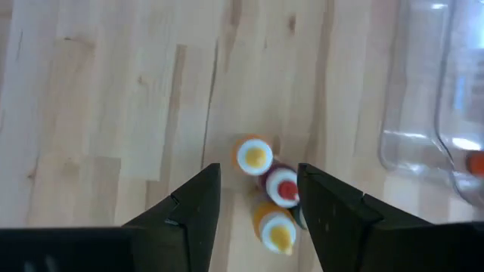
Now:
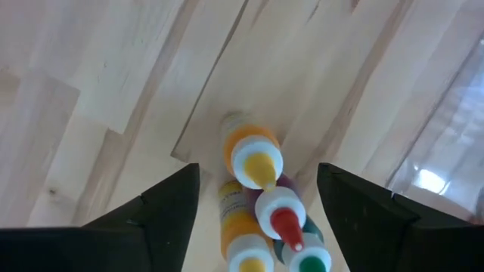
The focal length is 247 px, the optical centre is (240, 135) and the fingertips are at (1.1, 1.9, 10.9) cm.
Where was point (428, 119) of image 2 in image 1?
[386, 101]
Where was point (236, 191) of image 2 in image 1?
[256, 192]
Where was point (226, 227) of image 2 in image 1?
[255, 214]
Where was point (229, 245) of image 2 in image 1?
[259, 224]
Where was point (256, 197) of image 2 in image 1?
[265, 181]
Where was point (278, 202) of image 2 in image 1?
[279, 177]
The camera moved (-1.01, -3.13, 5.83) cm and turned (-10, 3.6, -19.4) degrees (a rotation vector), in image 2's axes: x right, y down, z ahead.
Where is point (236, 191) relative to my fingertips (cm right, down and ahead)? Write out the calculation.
In image 1: (256, 192)
Lens distortion: small
Corrected for the turn = (256, 192) rotated by (10, -3.6, 19.4) degrees = (228, 148)
Parallax in y = 148 - 191 = -43 px
Pixels from centre = 148 - 135 = 13 px
Depth = (focal length * move down - pixels from centre * move ahead) / parallax = (247 * (-3.13) - 13 * 5.83) / (-43) = (-773.11 - 75.79) / (-43) = -848.9 / (-43) = 19.7 cm
Right of the camera = (x - centre x) * depth / focal length = (236 - 240) * 19.7 / 247 = -0.3 cm
Down from the camera = (y - centre y) * depth / focal length = (191 - 135) * 19.7 / 247 = 4.5 cm
Offset = (right, down, depth) - fingertips = (-0.3, 4.5, 19.7) - (1.1, 1.9, 10.9) = (-1.4, 2.6, 8.8) cm
Between the fingers? no
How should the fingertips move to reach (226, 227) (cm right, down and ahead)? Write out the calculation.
In image 1: (255, 214)
Lens distortion: small
Corrected for the turn = (255, 214) rotated by (10, -3.6, 19.4) degrees = (220, 167)
Parallax in y = 167 - 227 = -60 px
Pixels from centre = 167 - 135 = 32 px
Depth = (focal length * move down - pixels from centre * move ahead) / parallax = (247 * (-3.13) - 32 * 5.83) / (-60) = (-773.11 - 186.56) / (-60) = -959.67 / (-60) = 16.0 cm
Right of the camera = (x - centre x) * depth / focal length = (226 - 240) * 16.0 / 247 = -0.9 cm
Down from the camera = (y - centre y) * depth / focal length = (227 - 135) * 16.0 / 247 = 6.0 cm
Offset = (right, down, depth) - fingertips = (-0.9, 6.0, 16.0) - (1.1, 1.9, 10.9) = (-2.0, 4.1, 5.1) cm
Between the fingers? no
